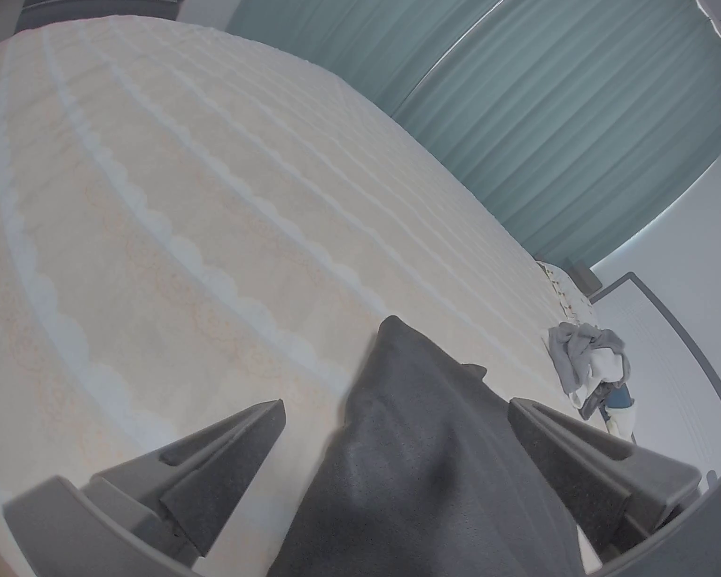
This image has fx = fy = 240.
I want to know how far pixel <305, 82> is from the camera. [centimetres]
52

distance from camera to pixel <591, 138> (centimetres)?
89

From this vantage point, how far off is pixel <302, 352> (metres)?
0.14

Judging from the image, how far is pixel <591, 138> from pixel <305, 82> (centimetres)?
158

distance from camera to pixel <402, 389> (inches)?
5

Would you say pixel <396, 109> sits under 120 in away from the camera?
Yep.

